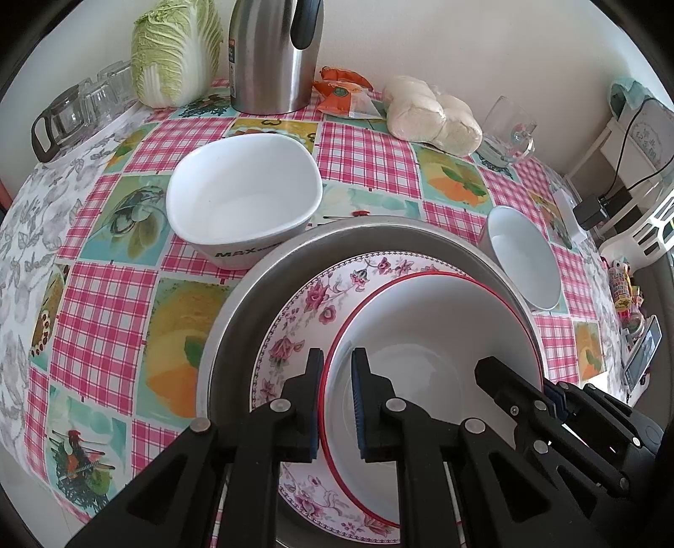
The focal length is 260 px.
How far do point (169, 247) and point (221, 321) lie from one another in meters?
0.126

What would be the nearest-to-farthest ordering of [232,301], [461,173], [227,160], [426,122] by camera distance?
[232,301], [227,160], [426,122], [461,173]

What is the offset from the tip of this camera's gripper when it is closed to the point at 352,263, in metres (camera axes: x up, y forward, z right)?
(0.050, 0.021, 0.010)

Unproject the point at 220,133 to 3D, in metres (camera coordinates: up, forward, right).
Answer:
(0.196, 0.260, -0.145)

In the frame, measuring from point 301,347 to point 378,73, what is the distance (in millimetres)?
515

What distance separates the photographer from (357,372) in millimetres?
97

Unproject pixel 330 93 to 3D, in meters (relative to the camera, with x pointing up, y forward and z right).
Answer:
(0.262, 0.274, -0.007)

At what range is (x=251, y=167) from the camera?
0.199m

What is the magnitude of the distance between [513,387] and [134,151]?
1.466ft

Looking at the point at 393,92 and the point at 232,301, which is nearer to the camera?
the point at 232,301

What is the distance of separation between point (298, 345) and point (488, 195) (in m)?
0.324

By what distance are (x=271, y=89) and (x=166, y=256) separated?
25.5 cm

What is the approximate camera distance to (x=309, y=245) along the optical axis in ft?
0.489

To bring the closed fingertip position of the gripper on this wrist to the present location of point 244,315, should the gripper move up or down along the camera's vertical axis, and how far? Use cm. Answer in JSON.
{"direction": "up", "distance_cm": 2.2}

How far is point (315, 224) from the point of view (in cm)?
22.8

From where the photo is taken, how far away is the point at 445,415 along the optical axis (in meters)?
0.133

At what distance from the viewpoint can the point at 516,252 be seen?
9.13 inches

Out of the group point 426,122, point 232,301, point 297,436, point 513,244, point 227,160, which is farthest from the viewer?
point 426,122

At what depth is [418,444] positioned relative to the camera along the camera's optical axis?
0.195 feet

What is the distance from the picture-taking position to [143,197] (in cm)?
20.8

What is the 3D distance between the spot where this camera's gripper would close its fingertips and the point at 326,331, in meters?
0.025

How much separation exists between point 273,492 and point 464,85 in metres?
0.633

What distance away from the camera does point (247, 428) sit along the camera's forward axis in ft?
0.219

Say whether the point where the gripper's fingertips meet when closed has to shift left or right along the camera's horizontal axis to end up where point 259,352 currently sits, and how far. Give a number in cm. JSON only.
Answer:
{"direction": "left", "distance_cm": 3.8}

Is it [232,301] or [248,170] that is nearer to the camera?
[232,301]

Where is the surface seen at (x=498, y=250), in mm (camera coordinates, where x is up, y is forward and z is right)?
(40, 224, 165)
